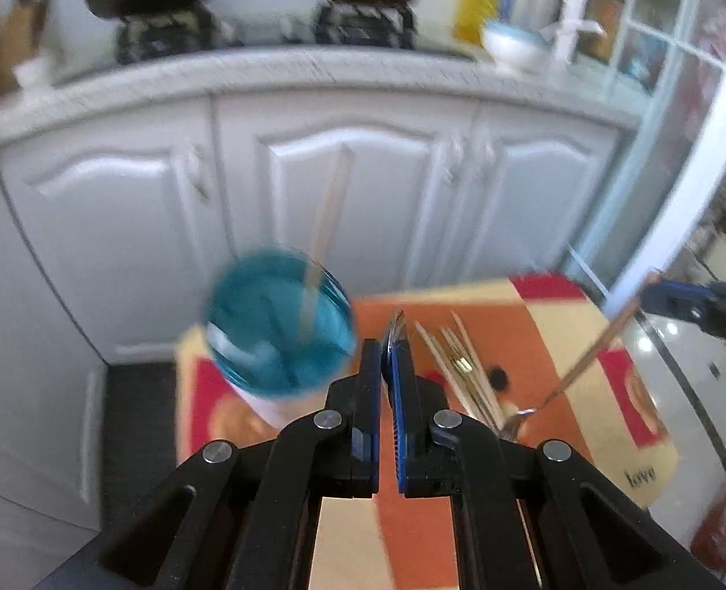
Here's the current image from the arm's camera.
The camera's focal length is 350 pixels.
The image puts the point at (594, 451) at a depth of 327 mm.
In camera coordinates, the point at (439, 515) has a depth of 287 mm.
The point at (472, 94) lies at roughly 507 mm from the camera.
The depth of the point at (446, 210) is 700 mm.
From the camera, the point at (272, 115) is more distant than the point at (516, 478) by 400 mm.
